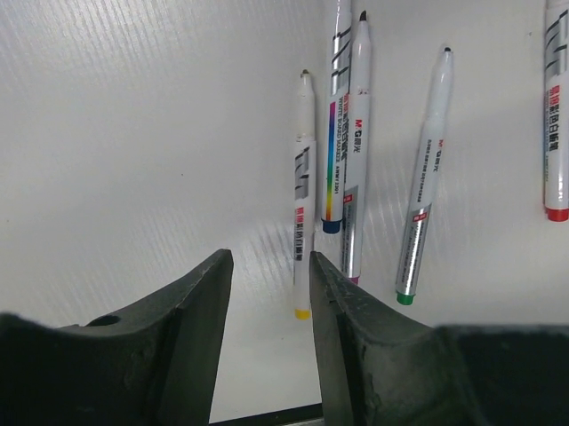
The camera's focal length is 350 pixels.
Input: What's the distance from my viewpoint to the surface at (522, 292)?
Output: Somewhere near 20.0 centimeters.
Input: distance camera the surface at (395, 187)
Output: Looks like 17.6 centimeters.
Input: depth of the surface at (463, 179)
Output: Close to 17.5 centimeters.
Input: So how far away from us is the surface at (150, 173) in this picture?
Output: 17.3 centimeters, roughly.
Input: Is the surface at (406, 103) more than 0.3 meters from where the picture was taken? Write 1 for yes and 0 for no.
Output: 0
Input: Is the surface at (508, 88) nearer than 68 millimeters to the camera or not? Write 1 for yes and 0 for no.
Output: 0
